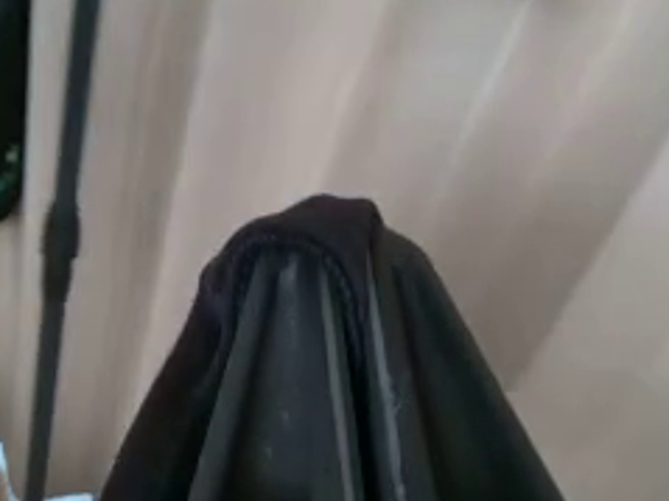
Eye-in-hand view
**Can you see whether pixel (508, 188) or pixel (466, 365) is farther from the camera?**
pixel (508, 188)

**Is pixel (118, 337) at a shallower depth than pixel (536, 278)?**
No.

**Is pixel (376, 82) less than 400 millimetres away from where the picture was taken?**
No.

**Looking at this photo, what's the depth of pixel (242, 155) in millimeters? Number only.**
911

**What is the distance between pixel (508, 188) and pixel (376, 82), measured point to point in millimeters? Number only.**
157

